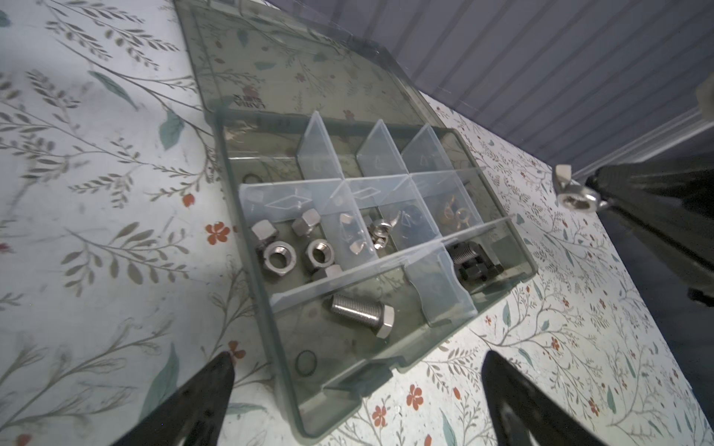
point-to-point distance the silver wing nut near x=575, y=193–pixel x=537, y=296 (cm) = 26.3
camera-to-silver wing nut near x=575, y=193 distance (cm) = 14.9
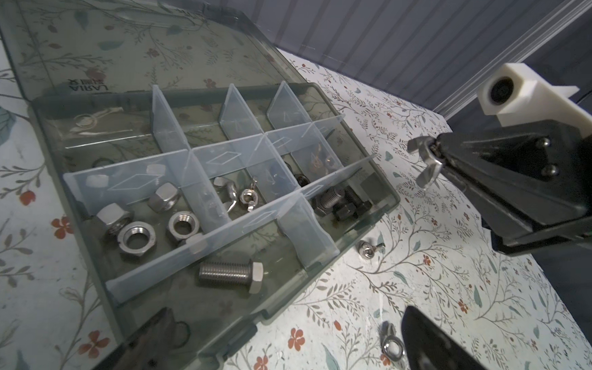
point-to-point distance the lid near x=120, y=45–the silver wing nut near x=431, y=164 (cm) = 33.5
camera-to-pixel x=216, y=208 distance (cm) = 16.3
